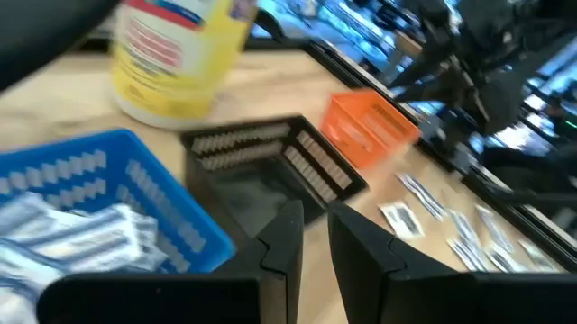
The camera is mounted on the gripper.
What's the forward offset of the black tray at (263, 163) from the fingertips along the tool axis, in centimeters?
21.4 cm
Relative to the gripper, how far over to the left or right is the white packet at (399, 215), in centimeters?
Right: 13.4 cm
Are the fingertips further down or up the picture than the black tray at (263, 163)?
Down
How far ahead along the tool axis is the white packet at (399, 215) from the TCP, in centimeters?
24.5 cm
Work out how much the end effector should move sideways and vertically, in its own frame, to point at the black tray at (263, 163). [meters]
Left: 0.041 m, down: 0.056 m
